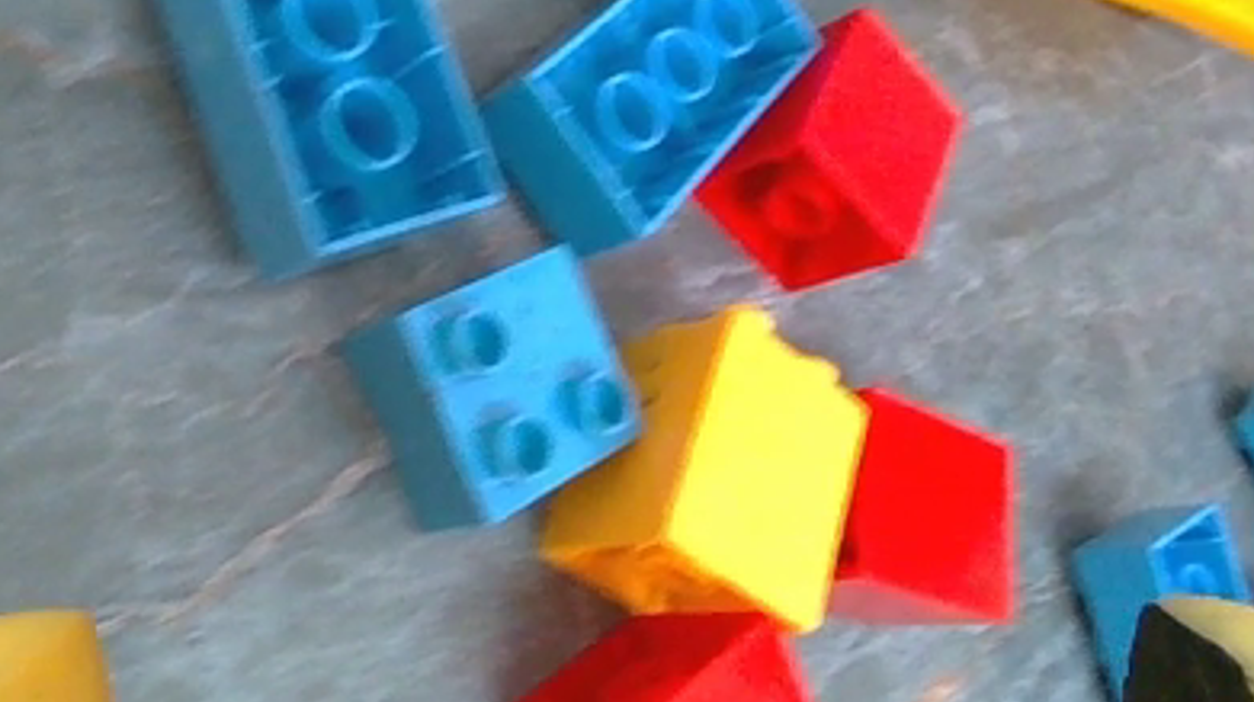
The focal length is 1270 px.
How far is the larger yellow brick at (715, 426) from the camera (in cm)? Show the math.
Physical size ≈ 4.7 cm
Endpoints: (675, 610), (742, 309)
Apparent size = √((742 − 675)² + (610 − 309)²) = 308 px
Distance = focal length × physical size ÷ apparent size = 1270 × 4.7 ÷ 308 = 19.4 cm
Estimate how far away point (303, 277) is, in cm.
18.5
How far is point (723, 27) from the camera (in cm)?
23.1
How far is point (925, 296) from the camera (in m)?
0.277
